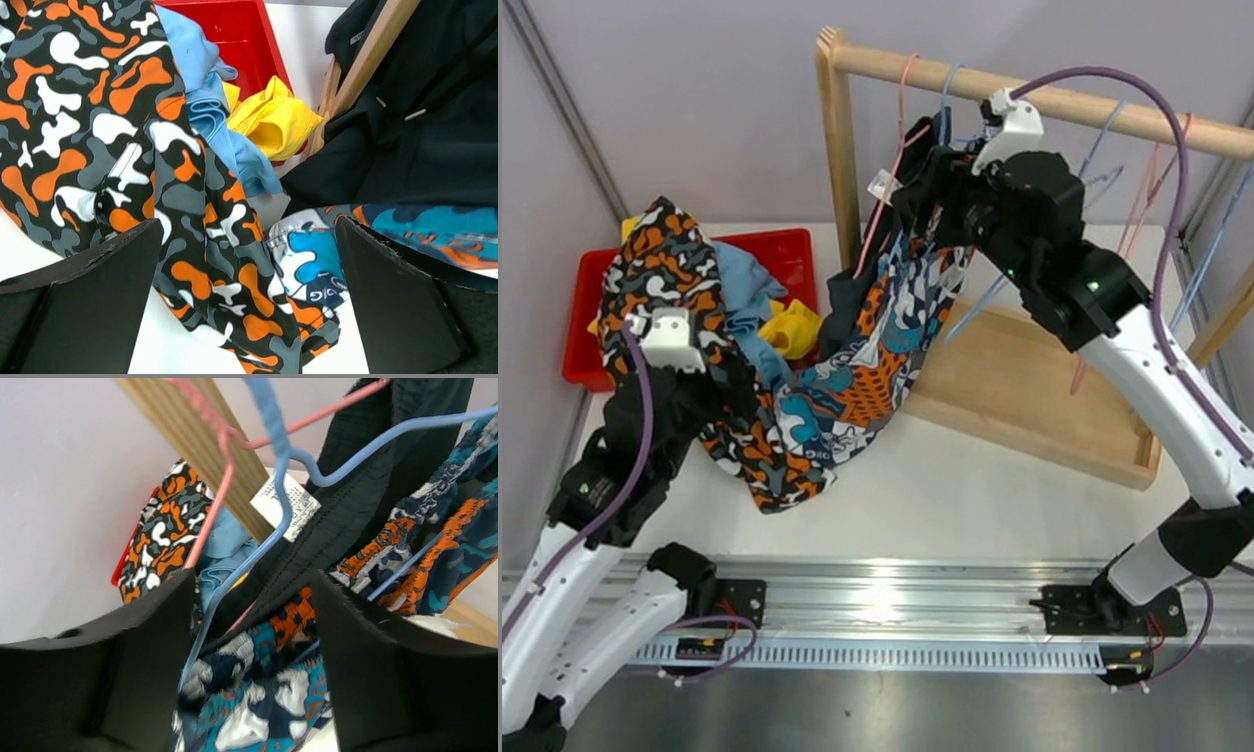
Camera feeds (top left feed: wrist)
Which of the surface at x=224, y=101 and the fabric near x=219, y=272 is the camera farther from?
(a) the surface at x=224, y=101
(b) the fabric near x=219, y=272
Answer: a
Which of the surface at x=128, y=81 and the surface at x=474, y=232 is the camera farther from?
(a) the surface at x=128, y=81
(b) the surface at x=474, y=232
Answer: a
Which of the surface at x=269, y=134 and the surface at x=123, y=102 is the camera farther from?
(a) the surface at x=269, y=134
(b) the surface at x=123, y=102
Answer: a
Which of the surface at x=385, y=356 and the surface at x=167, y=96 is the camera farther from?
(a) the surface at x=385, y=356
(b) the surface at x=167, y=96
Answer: b
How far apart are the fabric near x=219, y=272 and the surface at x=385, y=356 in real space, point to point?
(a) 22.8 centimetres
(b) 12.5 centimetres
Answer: a
